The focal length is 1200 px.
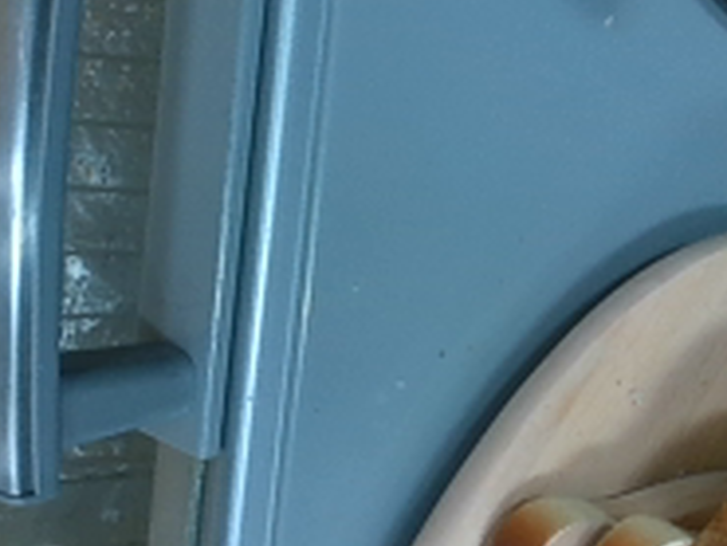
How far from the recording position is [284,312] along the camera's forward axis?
23.5cm

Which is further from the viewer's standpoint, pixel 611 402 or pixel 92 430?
pixel 611 402

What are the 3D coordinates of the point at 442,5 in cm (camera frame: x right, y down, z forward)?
(1.5, -5.2, 23.4)

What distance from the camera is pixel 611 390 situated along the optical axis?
256mm

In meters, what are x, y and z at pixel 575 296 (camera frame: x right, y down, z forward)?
(0.046, 0.005, 0.268)

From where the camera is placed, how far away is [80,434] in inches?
8.41

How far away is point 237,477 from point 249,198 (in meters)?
0.056

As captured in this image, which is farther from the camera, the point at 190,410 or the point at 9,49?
the point at 190,410

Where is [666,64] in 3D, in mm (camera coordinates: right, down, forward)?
(66, -46, 267)

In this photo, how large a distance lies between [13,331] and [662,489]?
139 millimetres

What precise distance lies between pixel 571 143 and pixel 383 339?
59 millimetres

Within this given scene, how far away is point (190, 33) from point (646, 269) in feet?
0.365

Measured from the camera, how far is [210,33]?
0.225m

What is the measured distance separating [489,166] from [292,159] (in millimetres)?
44

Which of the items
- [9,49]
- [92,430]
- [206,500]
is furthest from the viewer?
[206,500]

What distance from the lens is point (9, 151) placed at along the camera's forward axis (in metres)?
0.191

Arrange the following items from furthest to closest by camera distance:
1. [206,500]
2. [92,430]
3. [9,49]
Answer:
[206,500], [92,430], [9,49]

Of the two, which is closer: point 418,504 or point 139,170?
point 418,504

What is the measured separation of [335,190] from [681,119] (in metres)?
0.088

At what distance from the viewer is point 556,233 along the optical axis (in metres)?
0.262

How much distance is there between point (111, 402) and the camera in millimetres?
218

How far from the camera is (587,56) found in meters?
0.255

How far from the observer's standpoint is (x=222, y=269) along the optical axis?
229mm
